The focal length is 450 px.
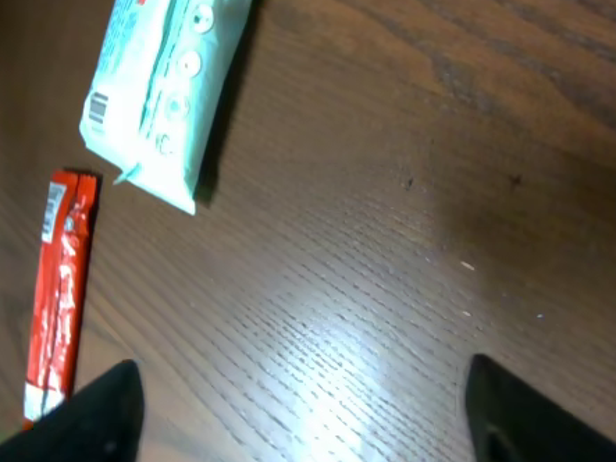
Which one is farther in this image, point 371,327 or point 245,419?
point 245,419

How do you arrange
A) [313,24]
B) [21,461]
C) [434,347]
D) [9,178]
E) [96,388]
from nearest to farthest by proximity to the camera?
[21,461], [96,388], [434,347], [313,24], [9,178]

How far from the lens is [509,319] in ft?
0.536

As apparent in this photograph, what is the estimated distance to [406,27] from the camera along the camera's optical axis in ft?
0.589

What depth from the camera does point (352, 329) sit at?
187 millimetres

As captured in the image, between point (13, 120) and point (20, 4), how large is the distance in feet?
0.236

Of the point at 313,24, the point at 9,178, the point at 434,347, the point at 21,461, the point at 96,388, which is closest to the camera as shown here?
the point at 21,461

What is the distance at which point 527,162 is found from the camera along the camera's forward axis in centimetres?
16.2

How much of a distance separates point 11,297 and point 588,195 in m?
0.311

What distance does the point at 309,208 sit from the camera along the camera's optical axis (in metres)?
0.195

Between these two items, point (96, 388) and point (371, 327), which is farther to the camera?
point (371, 327)

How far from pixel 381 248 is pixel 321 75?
0.078m

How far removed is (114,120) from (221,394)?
0.139m

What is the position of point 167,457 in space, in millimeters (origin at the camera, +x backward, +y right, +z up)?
(-225, -71, -115)

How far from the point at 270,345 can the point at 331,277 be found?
0.142 ft

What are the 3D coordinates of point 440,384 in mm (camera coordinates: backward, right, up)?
(-173, 50, -59)

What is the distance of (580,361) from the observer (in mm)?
154

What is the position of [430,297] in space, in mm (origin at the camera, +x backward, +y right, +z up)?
(-174, 47, -25)

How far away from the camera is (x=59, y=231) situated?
0.244 metres

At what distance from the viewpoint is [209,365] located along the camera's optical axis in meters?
0.215

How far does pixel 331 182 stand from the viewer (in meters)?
0.191

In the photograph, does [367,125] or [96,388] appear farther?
[367,125]
